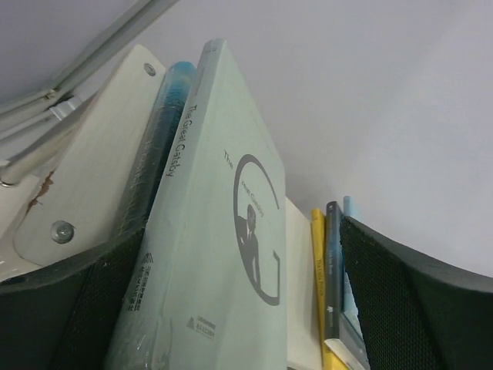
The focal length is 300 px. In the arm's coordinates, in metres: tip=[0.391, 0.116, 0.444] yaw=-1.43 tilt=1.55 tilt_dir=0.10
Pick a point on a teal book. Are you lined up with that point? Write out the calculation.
Teal book: at (204, 302)
Spot straight below the gripper: (222, 232)
Error right in the picture: about -0.008 m
Error up in the picture: about -0.037 m
Picture right, in the arm's axes = (cos(yaw), sin(yaw)) = (cos(-1.43), sin(-1.43)) = (0.140, -0.990)
Picture up, in the arm's axes = (-sin(yaw), cos(yaw)) = (0.990, 0.140)
Move = error right * picture right + error up * picture up = -0.008 * (0.140, -0.990) + (-0.037) * (0.990, 0.140) = (-0.038, 0.003) m
Target = tip + move = (0.391, 0.116) + (-0.038, 0.003) = (0.353, 0.119) m
Distance to move = sqrt((-0.038)^2 + 0.003^2) = 0.038 m
Lined up (within 0.02 m)? 0.038 >= 0.02, so no
